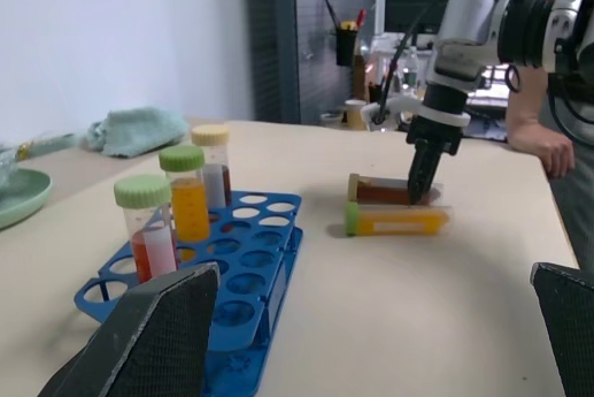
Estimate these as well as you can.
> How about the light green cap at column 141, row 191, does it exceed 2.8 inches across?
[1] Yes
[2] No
2
